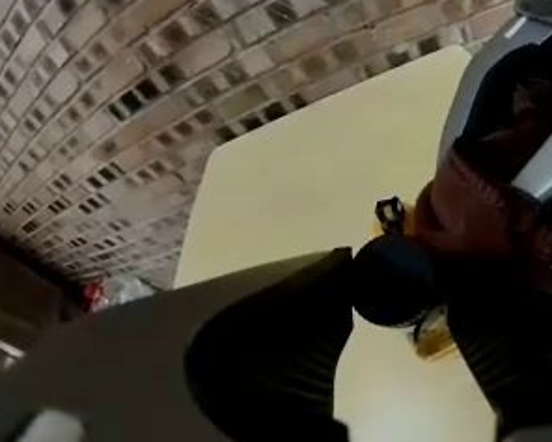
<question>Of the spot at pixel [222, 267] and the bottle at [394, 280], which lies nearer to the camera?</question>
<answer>The bottle at [394, 280]</answer>
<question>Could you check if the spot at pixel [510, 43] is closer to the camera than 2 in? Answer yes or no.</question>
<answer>No</answer>
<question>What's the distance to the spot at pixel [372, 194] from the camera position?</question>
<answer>14.2 in</answer>
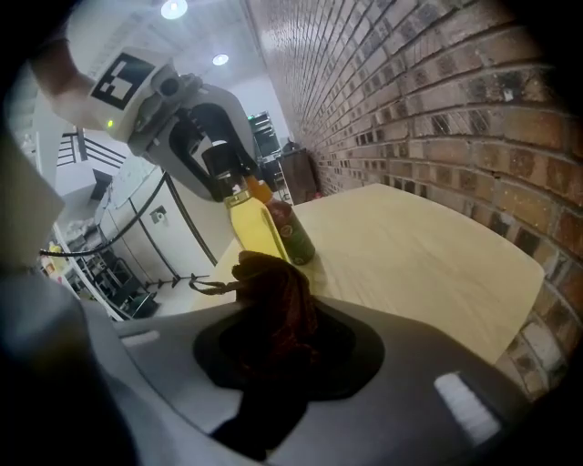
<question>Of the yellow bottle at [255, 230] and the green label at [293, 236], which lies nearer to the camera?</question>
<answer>The yellow bottle</answer>
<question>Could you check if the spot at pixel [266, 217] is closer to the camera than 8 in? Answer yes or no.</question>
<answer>Yes</answer>
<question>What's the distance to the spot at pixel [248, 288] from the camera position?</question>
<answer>4.0 in</answer>
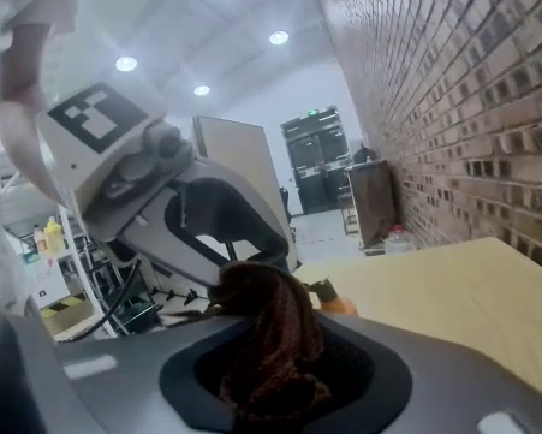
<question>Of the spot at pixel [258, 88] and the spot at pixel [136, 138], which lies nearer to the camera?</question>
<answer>The spot at pixel [136, 138]</answer>
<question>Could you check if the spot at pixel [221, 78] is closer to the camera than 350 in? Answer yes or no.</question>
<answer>Yes</answer>
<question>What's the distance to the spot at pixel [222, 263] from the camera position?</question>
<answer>4.5 in</answer>
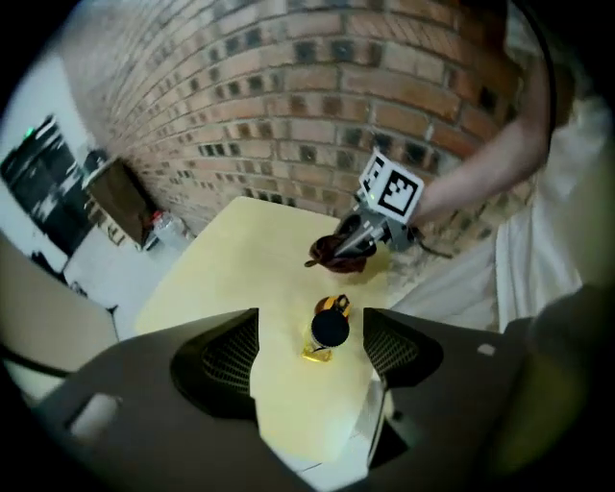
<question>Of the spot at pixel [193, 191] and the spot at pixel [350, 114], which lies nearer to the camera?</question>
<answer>The spot at pixel [350, 114]</answer>
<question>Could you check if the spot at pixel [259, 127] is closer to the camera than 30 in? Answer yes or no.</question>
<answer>Yes</answer>
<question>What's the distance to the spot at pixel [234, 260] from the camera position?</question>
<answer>14.9 in</answer>
